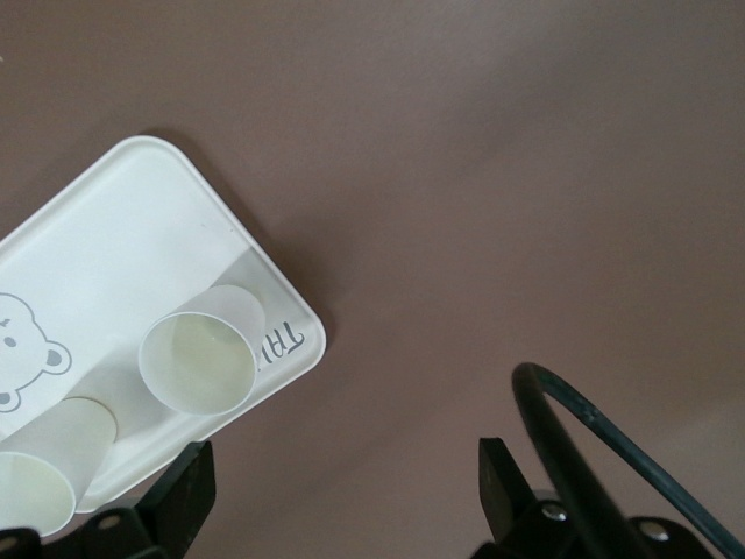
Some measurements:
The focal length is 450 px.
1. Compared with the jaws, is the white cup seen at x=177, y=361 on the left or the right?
Left.
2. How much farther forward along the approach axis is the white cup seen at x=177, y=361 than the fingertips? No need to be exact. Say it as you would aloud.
Sixteen centimetres.
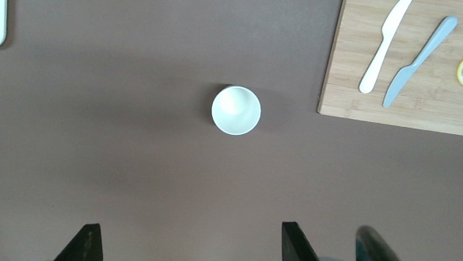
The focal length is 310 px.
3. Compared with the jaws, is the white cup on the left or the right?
Right.
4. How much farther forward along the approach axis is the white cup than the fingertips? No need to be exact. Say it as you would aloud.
Thirty-eight centimetres.
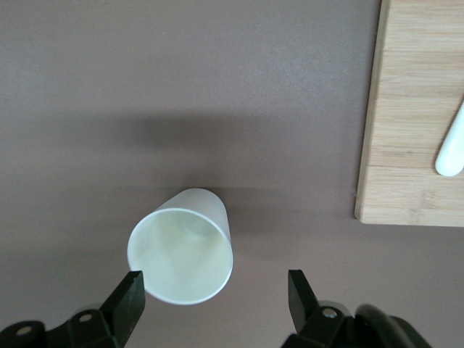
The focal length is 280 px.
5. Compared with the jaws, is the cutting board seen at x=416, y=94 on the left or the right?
Right.
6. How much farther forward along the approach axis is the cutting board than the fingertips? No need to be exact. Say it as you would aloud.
Eight centimetres.
